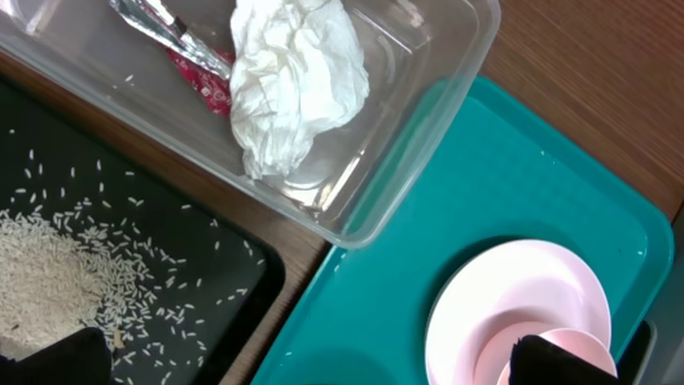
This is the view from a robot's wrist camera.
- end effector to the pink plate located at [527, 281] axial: 245 millimetres.
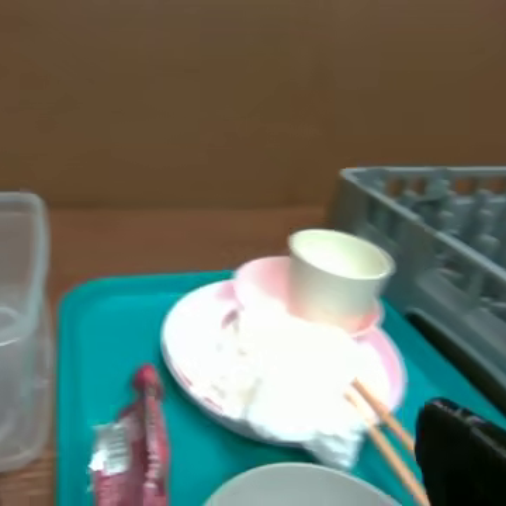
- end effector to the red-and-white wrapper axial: 116 millimetres.
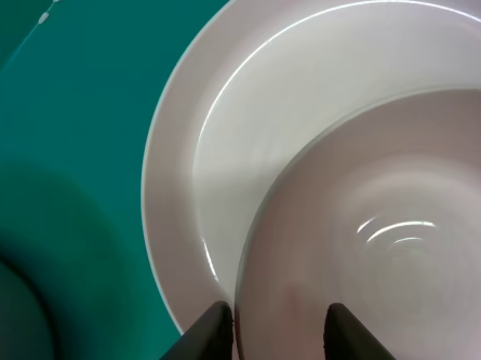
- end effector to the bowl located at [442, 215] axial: 44 millimetres.
